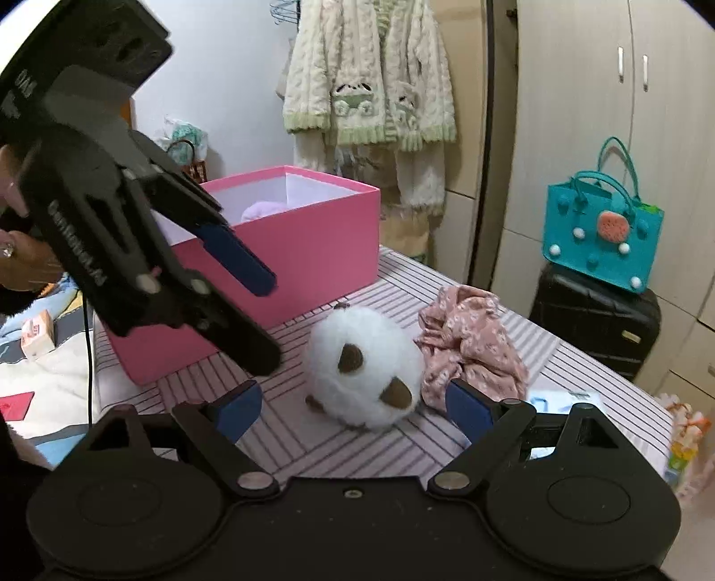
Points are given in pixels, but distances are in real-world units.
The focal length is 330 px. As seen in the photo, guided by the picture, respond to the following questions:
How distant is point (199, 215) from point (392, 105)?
3.017 ft

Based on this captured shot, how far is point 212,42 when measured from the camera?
37.43 inches

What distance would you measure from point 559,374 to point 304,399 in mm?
219

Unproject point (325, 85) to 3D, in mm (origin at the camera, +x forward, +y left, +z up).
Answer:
(755, 73, 608)

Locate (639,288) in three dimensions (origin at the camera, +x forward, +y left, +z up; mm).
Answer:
(543, -646, 47)

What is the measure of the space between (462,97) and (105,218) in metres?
1.188

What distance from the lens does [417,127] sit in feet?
3.089

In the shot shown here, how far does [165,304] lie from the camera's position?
0.293 feet

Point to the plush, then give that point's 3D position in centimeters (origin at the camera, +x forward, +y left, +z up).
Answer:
(364, 367), at (18.3, -0.7, -3.2)

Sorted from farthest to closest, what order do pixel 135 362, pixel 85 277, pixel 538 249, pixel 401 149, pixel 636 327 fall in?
pixel 401 149 → pixel 538 249 → pixel 636 327 → pixel 135 362 → pixel 85 277

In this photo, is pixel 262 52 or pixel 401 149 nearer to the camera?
pixel 401 149

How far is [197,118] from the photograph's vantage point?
110.1cm

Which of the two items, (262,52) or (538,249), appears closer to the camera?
(538,249)

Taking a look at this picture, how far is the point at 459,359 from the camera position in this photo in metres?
0.205

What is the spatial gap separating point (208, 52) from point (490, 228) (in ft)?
4.482

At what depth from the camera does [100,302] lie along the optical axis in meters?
0.073

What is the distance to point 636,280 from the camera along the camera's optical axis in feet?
1.783

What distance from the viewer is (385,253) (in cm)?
43.6
